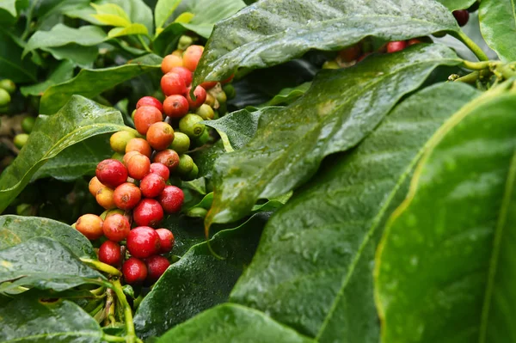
Input: depth from camera for pixel x=470, y=248
Give it in cm.
Output: 26.8 centimeters
Input: depth from camera for pixel x=385, y=168
Give it in cm.
Output: 29.8 centimeters
Input: depth from camera for the coffee cherry located at x=143, y=241
Give it in cm.
Output: 36.9 centimeters
Input: depth from camera for the green leaf located at x=318, y=127
Give it in cm.
Output: 32.0 centimeters
Input: depth from camera for the cluster of coffee cherries located at x=150, y=173
Give it in cm.
Output: 39.4 centimeters
Input: depth from camera for pixel x=260, y=31
Give it in cm.
Output: 35.5 centimeters
Input: Can you tell how far pixel x=511, y=210 is from the camera, in cm?
Output: 26.7 centimeters
